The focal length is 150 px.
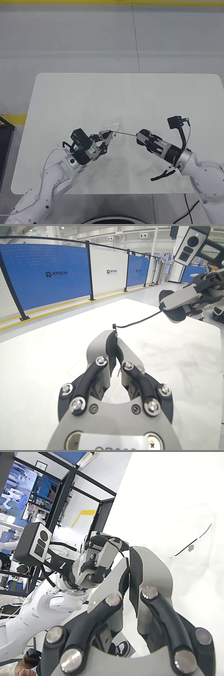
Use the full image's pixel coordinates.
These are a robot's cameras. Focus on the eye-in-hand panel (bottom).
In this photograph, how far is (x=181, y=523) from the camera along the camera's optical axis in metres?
0.308

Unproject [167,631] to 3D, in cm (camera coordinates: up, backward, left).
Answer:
(-3.0, -6.7, -2.4)

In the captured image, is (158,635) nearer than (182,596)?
Yes

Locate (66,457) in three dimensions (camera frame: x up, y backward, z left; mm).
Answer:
(2841, -4047, 1279)

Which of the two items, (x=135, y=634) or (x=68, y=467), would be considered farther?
(x=68, y=467)

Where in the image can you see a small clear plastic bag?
[197,531]

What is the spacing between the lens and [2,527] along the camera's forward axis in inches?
147.96

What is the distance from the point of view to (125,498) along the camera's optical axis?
0.543 metres

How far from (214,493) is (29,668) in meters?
1.022

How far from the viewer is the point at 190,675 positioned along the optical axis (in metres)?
0.054

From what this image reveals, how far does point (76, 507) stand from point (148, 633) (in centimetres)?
378.2

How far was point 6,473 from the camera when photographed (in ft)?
2.990

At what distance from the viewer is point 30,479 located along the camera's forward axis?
12.408ft

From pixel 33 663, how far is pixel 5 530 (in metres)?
3.802

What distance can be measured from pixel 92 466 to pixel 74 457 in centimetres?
94.0

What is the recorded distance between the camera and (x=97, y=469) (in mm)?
3047

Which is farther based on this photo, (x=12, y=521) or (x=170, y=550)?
(x=12, y=521)

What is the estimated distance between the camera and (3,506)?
3771mm
